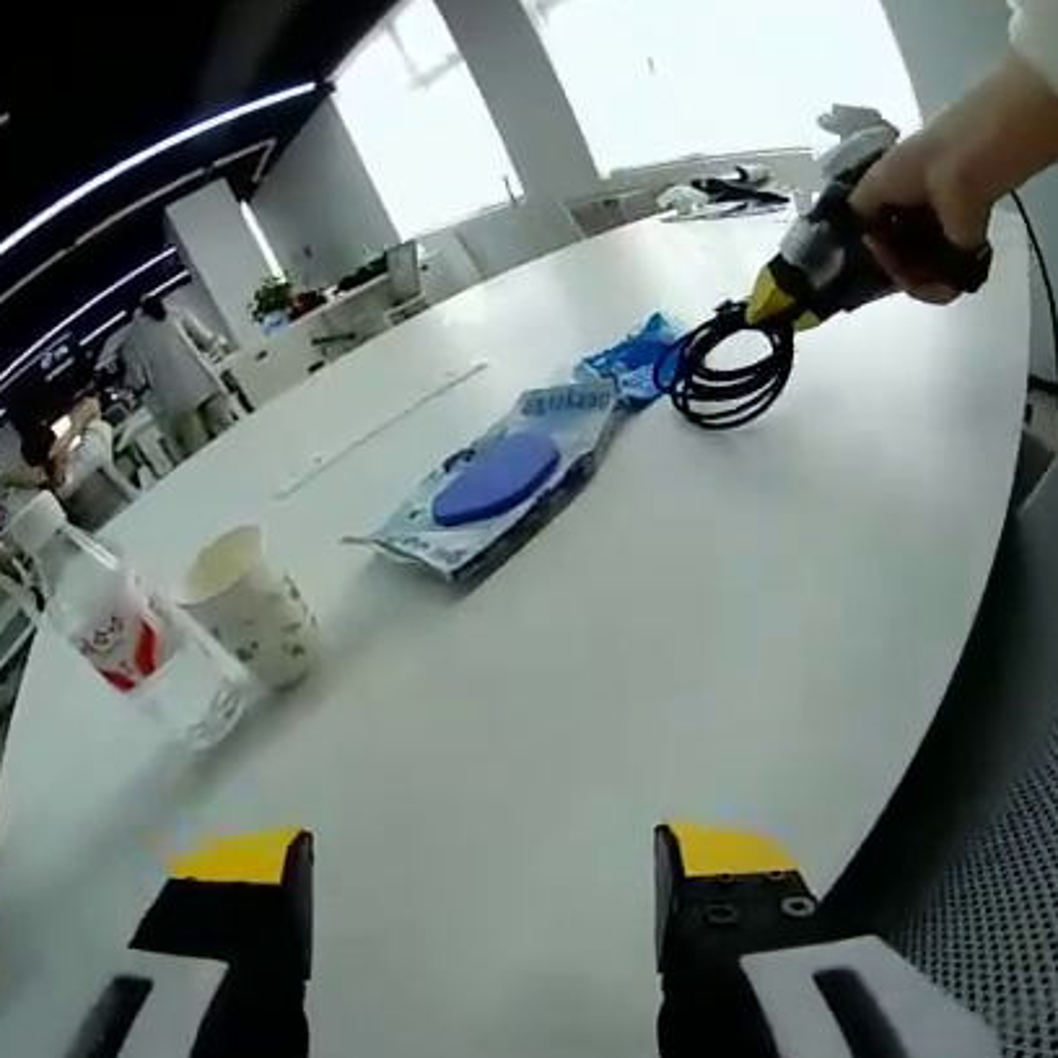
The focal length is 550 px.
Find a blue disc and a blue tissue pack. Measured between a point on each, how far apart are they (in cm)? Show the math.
Blue disc: pixel (514, 465), depth: about 37.6 cm
Blue tissue pack: pixel (566, 421), depth: about 40.2 cm
Difference across the image: about 5.9 cm
Depth difference = 40.2 - 37.6 = 2.6 cm
Total distance = sqrt(difference across the image^2 + depth difference^2) = sqrt(5.9^2 + 2.6^2) = 6.4 cm
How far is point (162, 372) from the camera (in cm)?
221.7
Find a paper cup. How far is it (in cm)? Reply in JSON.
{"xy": [245, 602], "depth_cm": 26.5}
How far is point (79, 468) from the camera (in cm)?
177.8
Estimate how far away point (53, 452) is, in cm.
165.5
